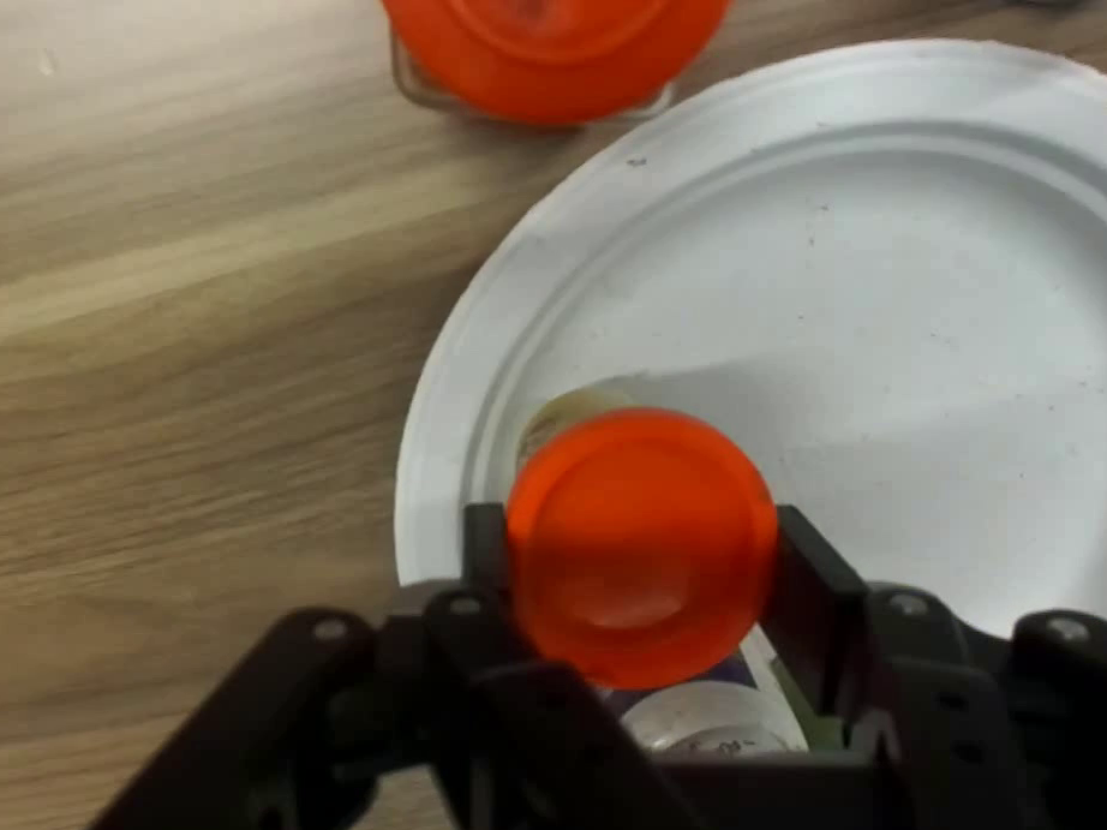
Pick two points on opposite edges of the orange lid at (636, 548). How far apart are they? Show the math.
Real size ~ 4.8 cm
Edge pixels: (508, 516), (771, 583)
Size in pixels = sqrt((771 - 508)**2 + (583 - 516)**2) = 271 px
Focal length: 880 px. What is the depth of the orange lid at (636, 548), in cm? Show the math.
Distance = focal length * real size / size in pixels = 880 * 4.8 / 271 = 15.6 cm
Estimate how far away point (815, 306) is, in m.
0.22
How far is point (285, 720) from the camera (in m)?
0.10
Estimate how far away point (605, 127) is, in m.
0.20
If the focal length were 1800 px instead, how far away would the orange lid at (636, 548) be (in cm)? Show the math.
Distance = focal length * real size / size in pixels = 1800 * 4.8 / 271 = 31.9 cm
